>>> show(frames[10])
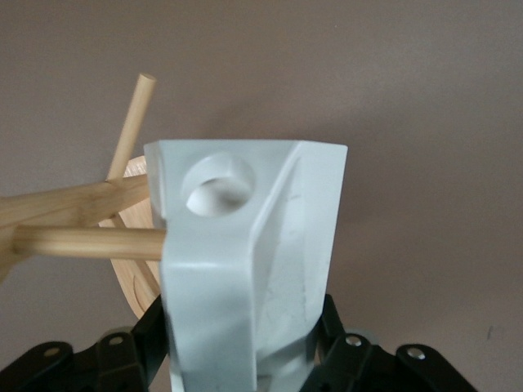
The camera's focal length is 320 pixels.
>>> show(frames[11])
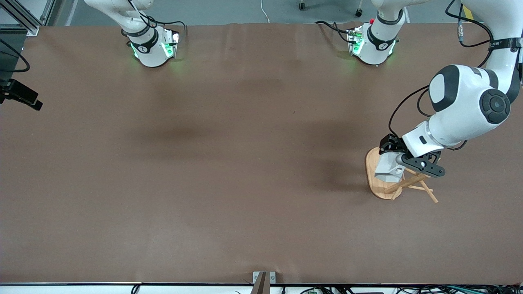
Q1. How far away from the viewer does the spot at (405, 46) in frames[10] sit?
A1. 37.7 cm

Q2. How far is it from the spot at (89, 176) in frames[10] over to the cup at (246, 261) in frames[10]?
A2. 31.8 cm

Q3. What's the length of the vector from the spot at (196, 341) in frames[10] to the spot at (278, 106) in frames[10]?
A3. 30.7 cm

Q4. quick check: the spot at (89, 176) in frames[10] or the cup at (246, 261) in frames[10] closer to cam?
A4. the cup at (246, 261) in frames[10]

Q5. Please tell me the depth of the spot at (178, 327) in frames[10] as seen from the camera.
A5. 9.8 cm

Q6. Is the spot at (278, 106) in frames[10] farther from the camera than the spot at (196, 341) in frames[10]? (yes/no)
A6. yes

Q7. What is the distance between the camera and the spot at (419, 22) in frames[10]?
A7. 37.6 cm

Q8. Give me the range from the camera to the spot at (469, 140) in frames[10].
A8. 40.3 cm

